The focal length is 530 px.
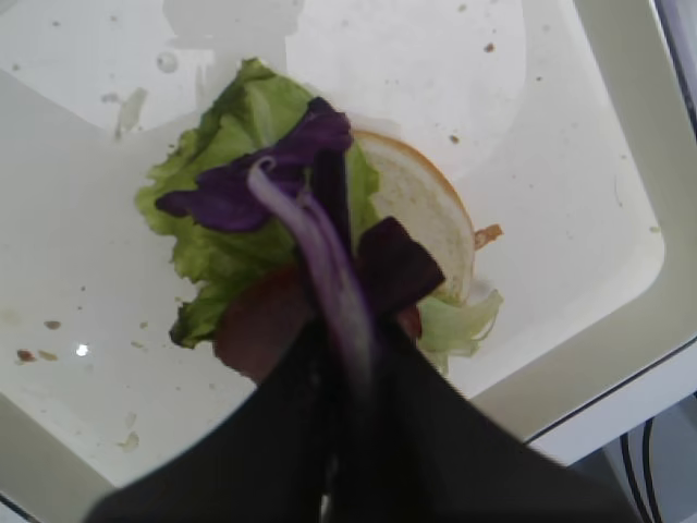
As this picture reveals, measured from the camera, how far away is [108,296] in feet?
0.590

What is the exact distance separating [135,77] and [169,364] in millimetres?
100

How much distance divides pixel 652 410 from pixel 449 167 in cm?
16.2

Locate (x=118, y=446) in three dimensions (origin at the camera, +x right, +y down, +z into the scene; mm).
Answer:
(-88, 79, 204)

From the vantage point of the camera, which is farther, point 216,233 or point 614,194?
point 614,194

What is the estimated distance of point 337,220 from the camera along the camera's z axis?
0.371ft

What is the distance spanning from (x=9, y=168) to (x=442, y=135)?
0.438ft

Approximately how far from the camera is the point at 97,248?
6.81 inches

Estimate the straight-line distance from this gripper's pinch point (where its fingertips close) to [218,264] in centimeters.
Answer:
6.0

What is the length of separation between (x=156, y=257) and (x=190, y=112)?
0.050 meters

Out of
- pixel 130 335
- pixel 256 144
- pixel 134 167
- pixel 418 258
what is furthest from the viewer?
pixel 130 335

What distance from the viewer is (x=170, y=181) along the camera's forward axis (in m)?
0.148

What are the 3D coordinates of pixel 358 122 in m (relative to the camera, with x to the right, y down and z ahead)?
(0.003, -0.036, 0.171)

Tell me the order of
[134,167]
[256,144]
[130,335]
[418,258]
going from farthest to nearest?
[130,335] → [134,167] → [256,144] → [418,258]

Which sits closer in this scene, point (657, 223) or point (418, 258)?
point (418, 258)

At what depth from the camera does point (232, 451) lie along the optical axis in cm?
6.8

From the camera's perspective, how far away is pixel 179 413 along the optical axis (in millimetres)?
202

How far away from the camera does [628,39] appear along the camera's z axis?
164mm

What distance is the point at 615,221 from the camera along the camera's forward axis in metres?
0.202

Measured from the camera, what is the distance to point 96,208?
168 millimetres

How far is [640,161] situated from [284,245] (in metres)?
0.131

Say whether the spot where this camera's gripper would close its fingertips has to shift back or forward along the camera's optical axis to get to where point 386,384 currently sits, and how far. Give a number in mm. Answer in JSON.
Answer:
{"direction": "back", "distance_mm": 26}

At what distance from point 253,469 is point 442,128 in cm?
13.6

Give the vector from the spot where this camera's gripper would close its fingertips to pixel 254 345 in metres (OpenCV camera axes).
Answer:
(-0.028, 0.003, 0.028)

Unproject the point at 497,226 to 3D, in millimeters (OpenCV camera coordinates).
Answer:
(54, -4, 194)

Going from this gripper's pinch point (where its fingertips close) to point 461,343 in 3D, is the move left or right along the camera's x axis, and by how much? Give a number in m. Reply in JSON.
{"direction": "right", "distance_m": 0.036}
